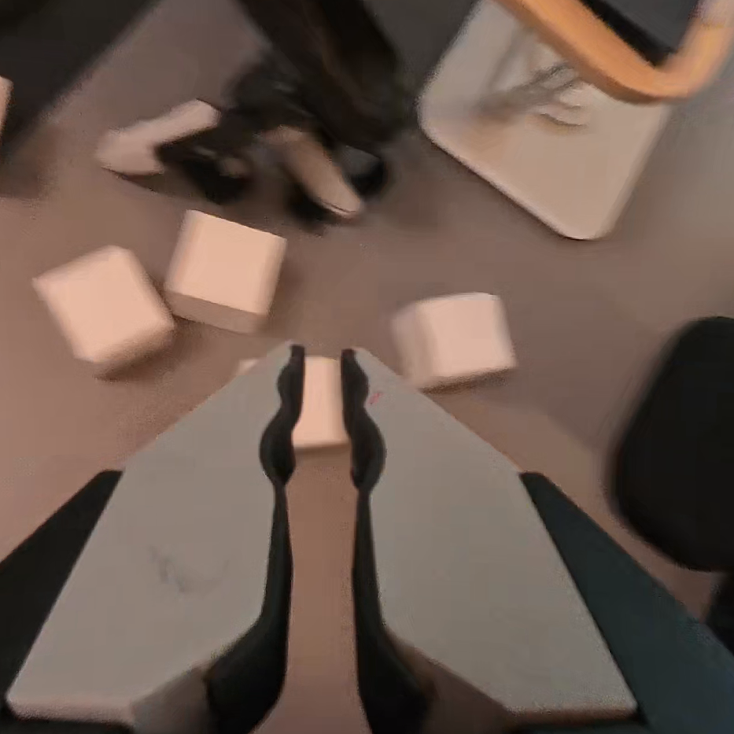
Looking at this photo, what's the depth of pixel (503, 676)? Answer in mm. Leave out the unit.
66

Looking at this photo, what's the depth of pixel (574, 64)? Answer in mm. Leave out the unit.
297

Looking at this photo, what's the depth of pixel (351, 262)? Answer in mm. Leave out the unit.
435

Looking at this photo, what's the depth of pixel (206, 488)? Answer in mm. Leave out the unit.
89

Looking at this photo, what's the depth of pixel (349, 67)? Answer in mm. Leave out the unit.
309

Looking at this photo, what's the depth of pixel (616, 204)? Answer in mm. Leave out the unit.
507

How far off is pixel (627, 294) from whoever took this picture? Answer in mm. Leave out the unit.
499

